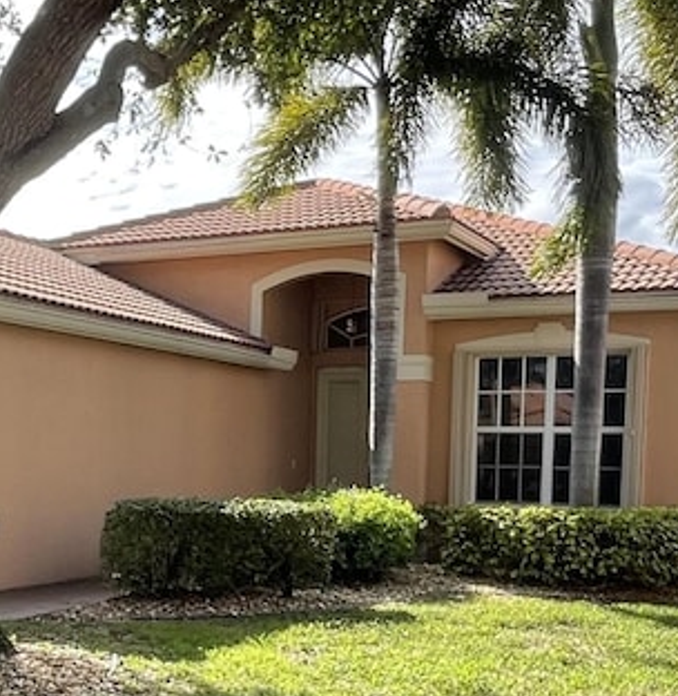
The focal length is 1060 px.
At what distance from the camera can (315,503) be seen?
12098 millimetres

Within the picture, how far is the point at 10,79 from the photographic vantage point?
22.5 feet

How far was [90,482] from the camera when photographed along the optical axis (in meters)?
13.0

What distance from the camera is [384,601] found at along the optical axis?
11.2m

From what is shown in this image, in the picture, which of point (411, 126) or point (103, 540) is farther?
point (411, 126)

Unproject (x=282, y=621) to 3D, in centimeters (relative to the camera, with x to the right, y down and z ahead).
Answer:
(-54, 253, 984)

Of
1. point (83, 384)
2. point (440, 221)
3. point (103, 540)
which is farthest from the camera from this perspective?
point (440, 221)

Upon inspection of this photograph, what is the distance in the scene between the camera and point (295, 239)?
16734 millimetres

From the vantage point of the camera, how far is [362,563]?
12.3 metres

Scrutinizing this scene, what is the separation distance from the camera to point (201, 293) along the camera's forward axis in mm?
17753

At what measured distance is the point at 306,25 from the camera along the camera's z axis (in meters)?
10.7

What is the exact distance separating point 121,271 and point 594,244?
8.53 meters

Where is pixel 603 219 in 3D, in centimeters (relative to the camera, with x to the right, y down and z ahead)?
(301, -148, 1277)

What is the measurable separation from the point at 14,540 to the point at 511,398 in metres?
7.89

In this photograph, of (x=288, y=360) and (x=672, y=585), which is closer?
(x=672, y=585)

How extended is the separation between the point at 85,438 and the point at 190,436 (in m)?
2.58

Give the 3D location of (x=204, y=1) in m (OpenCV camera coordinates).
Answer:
(-1.31, -3.35, 10.23)

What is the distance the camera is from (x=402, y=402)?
16107 mm

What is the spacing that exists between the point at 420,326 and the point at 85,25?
9.86 meters

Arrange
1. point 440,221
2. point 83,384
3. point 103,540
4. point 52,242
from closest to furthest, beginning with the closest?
point 103,540 < point 83,384 < point 440,221 < point 52,242

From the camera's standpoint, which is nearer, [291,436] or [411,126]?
[411,126]

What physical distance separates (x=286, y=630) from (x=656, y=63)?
8129 millimetres

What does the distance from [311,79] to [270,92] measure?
1.36 meters
